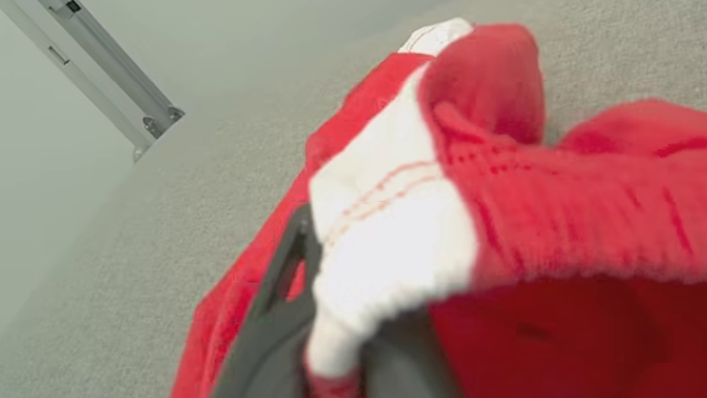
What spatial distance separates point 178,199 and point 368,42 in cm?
19.2

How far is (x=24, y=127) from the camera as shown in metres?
0.90

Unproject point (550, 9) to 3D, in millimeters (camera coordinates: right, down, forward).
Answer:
(113, -109, 359)

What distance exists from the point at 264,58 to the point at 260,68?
21mm

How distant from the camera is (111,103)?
1.03 metres

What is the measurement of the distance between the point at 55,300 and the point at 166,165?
0.15 meters

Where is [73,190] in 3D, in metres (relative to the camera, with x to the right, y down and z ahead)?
(-0.442, -0.014, 0.954)

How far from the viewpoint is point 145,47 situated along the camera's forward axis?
105.7 cm

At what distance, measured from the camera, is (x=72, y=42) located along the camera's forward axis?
3.238 feet

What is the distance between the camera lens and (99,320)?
0.41 metres

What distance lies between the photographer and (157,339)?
0.35m

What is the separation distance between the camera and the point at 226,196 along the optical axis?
42.0 centimetres

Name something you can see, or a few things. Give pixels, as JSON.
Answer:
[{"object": "waistband", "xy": [680, 224]}]

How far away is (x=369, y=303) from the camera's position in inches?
2.88
